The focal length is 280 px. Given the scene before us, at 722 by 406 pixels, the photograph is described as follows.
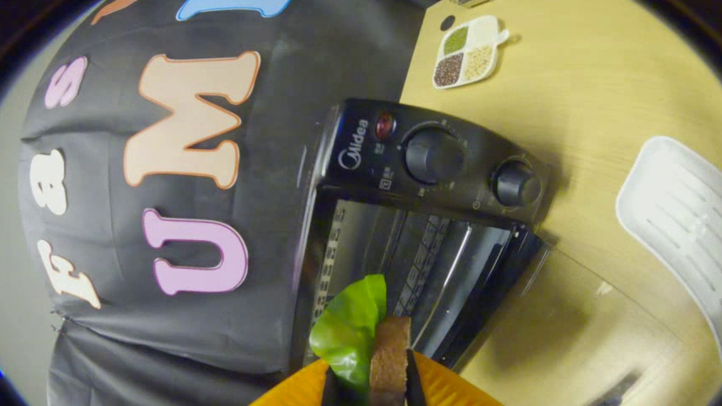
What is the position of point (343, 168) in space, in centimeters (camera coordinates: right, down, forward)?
(-0.9, -2.1, 14.5)

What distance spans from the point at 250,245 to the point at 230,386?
23.38 inches

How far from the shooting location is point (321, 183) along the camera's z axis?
14.9 centimetres

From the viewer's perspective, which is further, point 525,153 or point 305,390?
point 525,153

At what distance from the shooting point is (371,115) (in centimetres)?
13.9

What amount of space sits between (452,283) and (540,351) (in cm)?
11.7

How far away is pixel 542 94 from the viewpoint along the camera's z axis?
232 mm

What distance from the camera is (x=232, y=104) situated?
55.1 cm

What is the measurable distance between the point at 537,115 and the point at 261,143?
0.55 m

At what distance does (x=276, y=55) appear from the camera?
537 mm

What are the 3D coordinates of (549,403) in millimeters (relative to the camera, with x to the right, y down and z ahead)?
(162, 186, 129)

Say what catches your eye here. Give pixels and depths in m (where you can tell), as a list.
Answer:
- lettuce leaf [350, 330]
- oven [419, 221]
- white tray [697, 229]
- sandwich [388, 385]: 0.087 m
- spice dish [467, 52]: 0.354 m
- glass door [579, 330]

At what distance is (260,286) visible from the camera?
0.72 meters

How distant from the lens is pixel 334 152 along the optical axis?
142mm

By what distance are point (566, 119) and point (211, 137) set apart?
653 mm

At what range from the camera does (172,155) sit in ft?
1.79

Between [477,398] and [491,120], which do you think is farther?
[491,120]

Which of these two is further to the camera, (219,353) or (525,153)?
(219,353)
